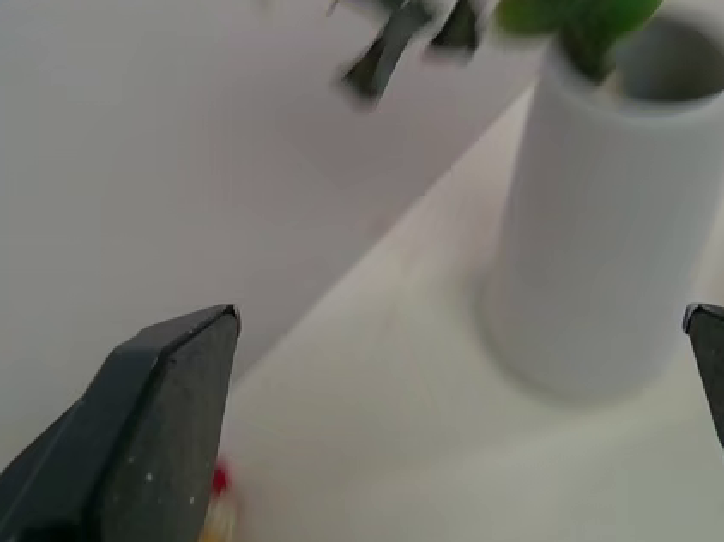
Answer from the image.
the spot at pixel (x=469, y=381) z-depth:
29 centimeters.
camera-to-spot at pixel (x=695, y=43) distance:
19 centimeters.
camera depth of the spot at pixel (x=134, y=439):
7 centimeters.
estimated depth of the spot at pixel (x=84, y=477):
6 centimeters.
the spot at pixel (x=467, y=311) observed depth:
31 centimeters.
